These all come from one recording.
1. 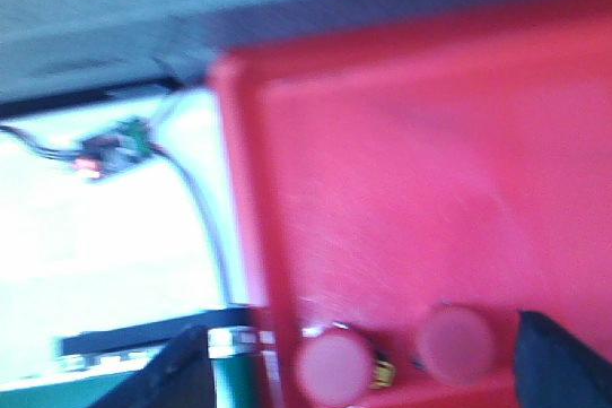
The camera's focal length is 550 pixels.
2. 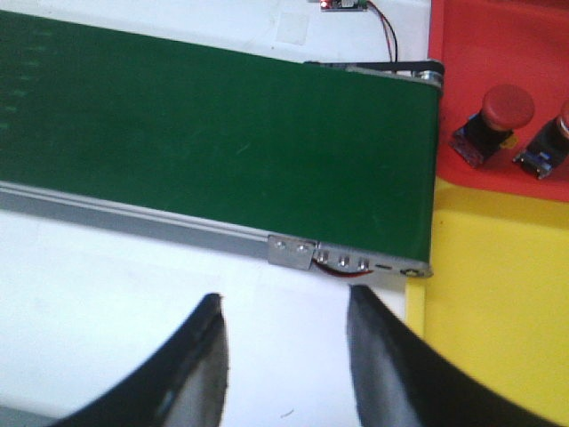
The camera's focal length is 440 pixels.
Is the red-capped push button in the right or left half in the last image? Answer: Right
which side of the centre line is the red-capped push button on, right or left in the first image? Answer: Right
